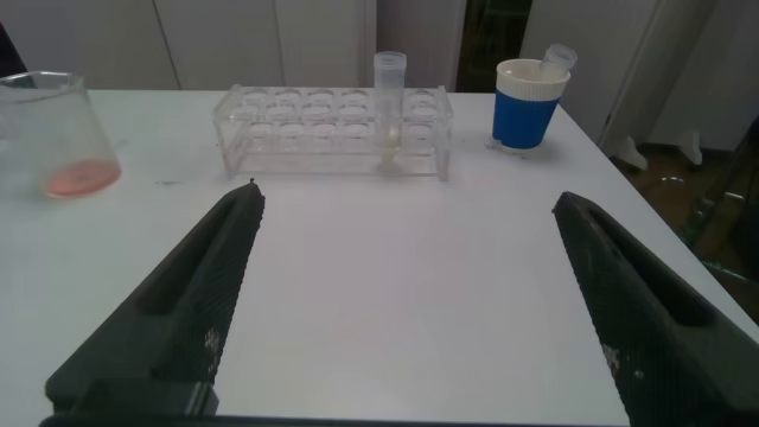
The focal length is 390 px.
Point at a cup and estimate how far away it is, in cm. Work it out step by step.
Location: (51, 123)
Opposite edges: (30, 72), (82, 194)
Span in the image = sqrt((82 - 30)^2 + (194 - 72)^2) = 133 px
Real span: about 12.7 cm
Depth = focal length * real span / span in the image = 390 * 12.7 / 133 = 37.2 cm
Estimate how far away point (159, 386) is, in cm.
6.4
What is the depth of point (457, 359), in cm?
25.5
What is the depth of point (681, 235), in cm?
105.4
